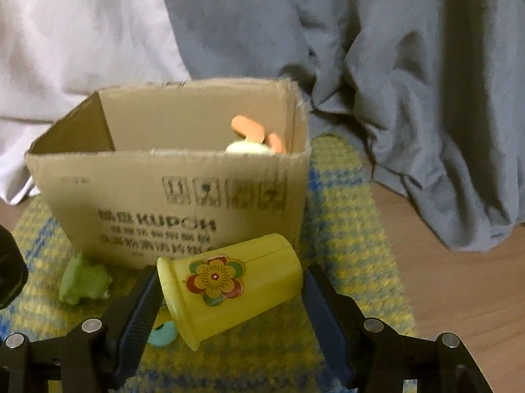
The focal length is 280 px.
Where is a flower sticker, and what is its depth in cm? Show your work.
Pixel: (216, 278)
Edge pixels: (186, 280), (239, 280)
Apparent span = 239 - 186 = 53 px
Physical span ≈ 2.0 cm
Distance = focal length × physical span / apparent span = 280 × 2.0 / 53 = 10.6 cm
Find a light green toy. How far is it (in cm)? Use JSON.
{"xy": [84, 280], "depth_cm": 24.2}
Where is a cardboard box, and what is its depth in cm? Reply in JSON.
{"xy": [135, 173], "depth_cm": 18.3}
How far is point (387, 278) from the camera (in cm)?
25.2
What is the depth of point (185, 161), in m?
0.171
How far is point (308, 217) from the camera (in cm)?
32.6
